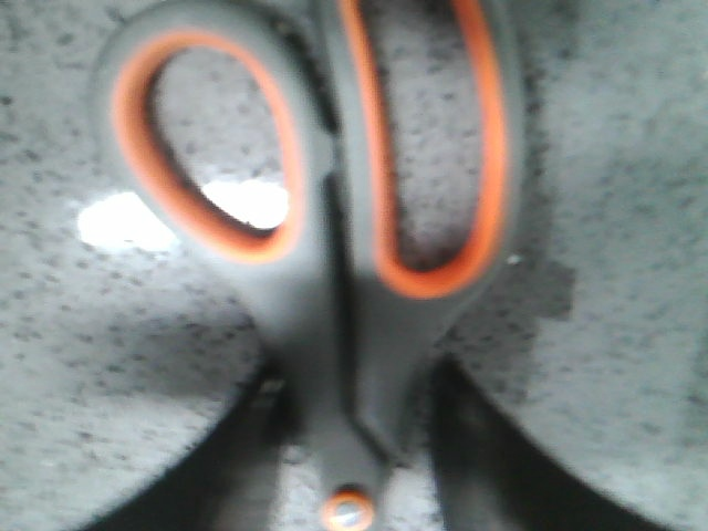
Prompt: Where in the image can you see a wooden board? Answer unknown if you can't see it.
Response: unknown

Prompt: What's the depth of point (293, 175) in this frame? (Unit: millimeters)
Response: 101

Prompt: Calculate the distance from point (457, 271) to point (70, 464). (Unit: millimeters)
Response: 102

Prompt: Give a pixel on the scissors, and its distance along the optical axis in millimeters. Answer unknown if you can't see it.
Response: (331, 332), 111 mm

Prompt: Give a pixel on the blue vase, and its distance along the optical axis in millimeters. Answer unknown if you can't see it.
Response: unknown

